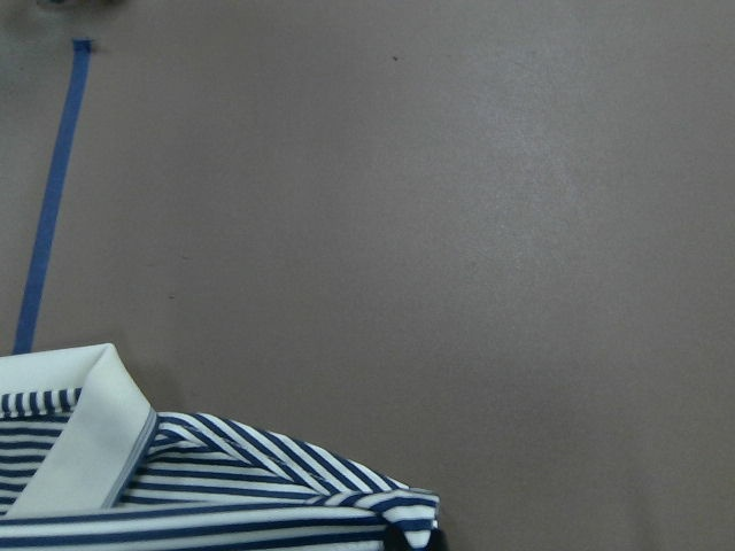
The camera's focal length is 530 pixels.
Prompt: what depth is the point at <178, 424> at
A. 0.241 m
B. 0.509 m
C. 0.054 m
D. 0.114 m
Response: A

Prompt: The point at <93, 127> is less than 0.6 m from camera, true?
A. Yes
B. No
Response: A

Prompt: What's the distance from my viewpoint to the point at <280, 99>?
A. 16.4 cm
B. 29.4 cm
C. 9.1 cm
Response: B

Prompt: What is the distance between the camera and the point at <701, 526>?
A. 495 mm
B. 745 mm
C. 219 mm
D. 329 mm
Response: C

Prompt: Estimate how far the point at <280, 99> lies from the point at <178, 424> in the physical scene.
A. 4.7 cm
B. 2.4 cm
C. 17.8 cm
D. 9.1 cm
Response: C

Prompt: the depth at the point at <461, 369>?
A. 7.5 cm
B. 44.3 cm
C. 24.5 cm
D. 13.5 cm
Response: C

